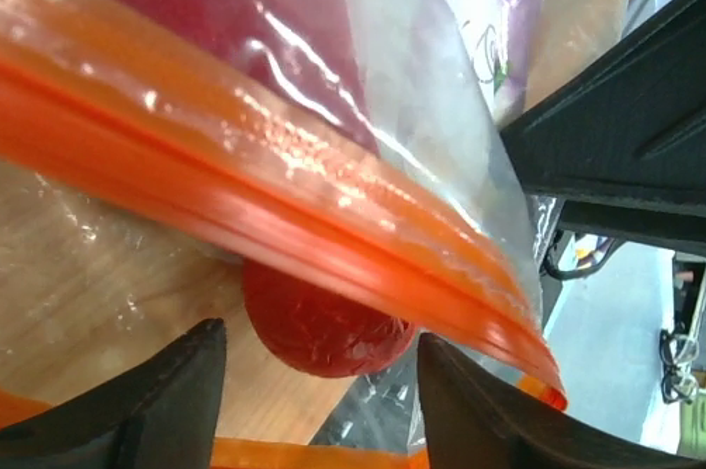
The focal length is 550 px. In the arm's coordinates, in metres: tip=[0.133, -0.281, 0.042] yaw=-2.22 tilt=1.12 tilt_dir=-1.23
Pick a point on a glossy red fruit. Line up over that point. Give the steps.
Glossy red fruit: pixel (324, 334)
Spot straight below the gripper: (319, 338)
Gap right in the image ~ -0.008 m
Gap up in the image ~ 0.003 m
Image right, in the arm's axes = (cos(yaw), sin(yaw)) = (cos(-2.22), sin(-2.22)) = (-0.605, -0.797)
Image up, in the arm's axes = (-sin(yaw), cos(yaw)) = (0.797, -0.605)
Move = gap right * image right + gap up * image up = -0.008 * (-0.605, -0.797) + 0.003 * (0.797, -0.605) = (0.007, 0.005) m
Goal = tip + move = (0.133, -0.281) + (0.007, 0.005) = (0.140, -0.276) m
Distance to move = sqrt(0.007**2 + 0.005**2) = 0.009 m
Lined up to begin with (within 0.02 m)? 0.009 < 0.02, so yes
